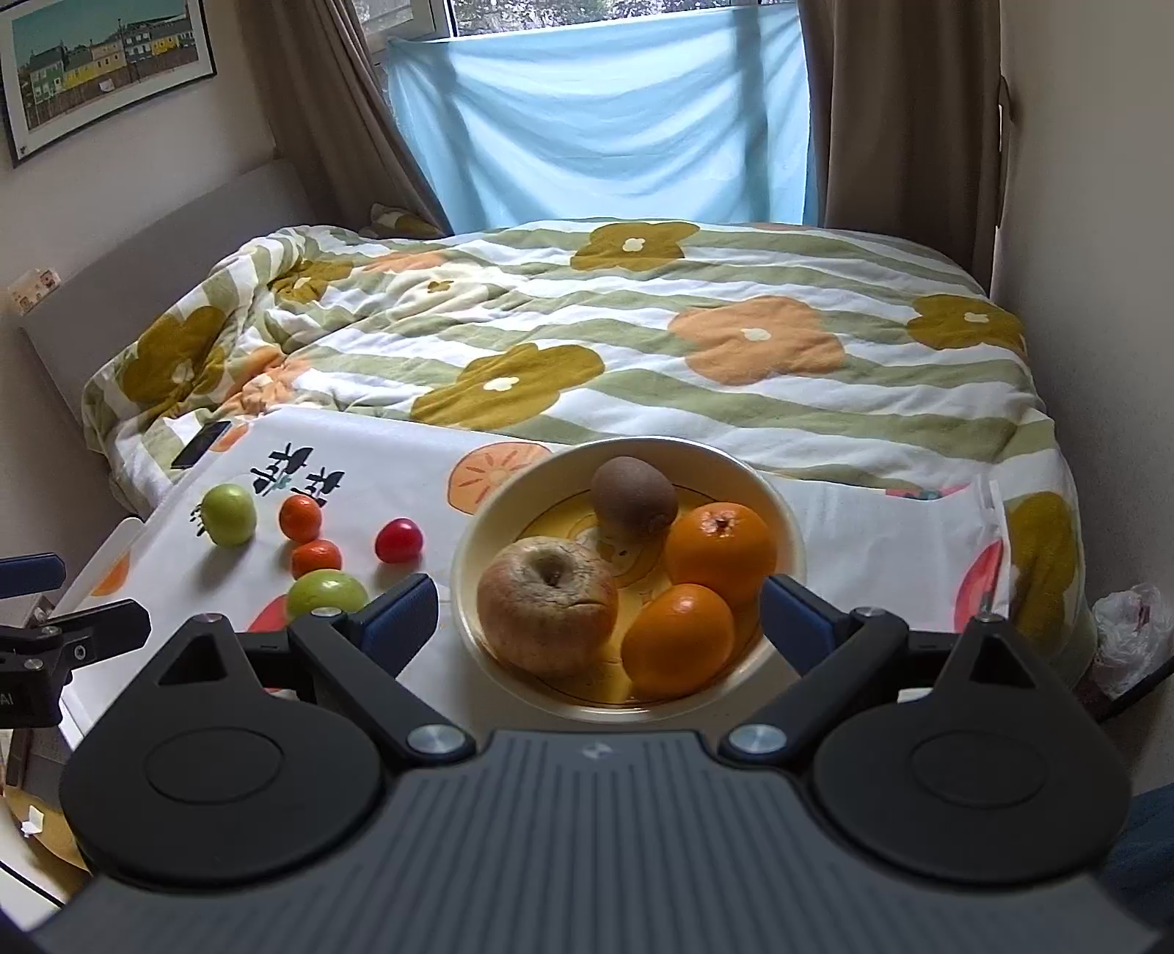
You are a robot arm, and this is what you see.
| the wrinkled apple @ (547, 606) width (millimetres) | 69 |
| farther object (the bowl @ (793, 544) | the wrinkled apple @ (547, 606)) | bowl |
